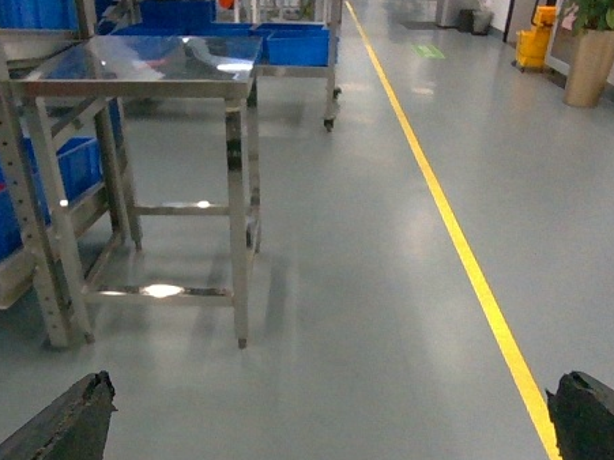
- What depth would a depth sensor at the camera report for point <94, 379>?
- About 0.09 meters.
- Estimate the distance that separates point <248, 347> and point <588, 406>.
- About 1.56 meters.
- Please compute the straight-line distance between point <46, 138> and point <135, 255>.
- About 0.85 meters.
